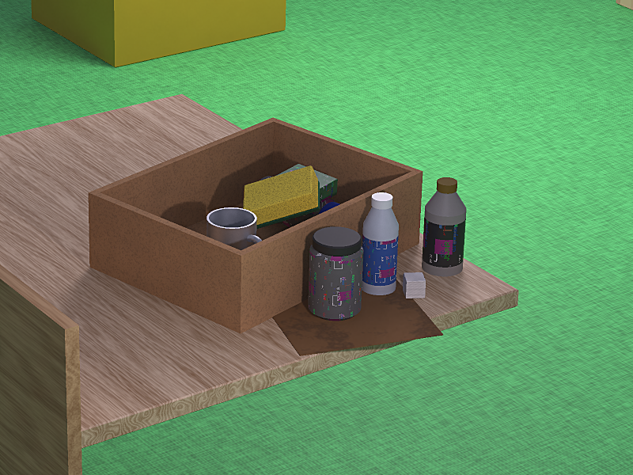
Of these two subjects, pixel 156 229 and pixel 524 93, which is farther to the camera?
pixel 524 93

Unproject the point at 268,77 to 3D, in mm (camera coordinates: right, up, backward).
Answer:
(-124, 415, -5617)

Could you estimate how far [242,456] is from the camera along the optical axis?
3912 millimetres

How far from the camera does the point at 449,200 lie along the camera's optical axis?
10.283 feet

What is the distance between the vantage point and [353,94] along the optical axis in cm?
552.7

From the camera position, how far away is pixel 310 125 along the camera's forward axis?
533.3cm

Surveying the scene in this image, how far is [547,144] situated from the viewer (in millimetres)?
5266

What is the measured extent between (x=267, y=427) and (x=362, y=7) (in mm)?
2364

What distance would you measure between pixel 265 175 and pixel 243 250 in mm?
462

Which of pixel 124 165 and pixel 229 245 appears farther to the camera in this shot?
pixel 124 165

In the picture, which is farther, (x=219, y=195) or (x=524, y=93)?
(x=524, y=93)

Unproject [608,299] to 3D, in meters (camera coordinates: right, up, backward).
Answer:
(0.610, -0.130, -4.519)

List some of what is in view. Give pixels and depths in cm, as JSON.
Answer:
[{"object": "sponge", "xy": [282, 196], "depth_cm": 314.6}, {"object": "block", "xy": [414, 285], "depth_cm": 309.4}]

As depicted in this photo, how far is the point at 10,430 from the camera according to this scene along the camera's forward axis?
9.397 feet

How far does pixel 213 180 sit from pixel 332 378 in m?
0.965

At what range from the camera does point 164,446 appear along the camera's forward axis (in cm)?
393.4

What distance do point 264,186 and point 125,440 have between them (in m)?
0.929

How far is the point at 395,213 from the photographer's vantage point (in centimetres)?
319.7
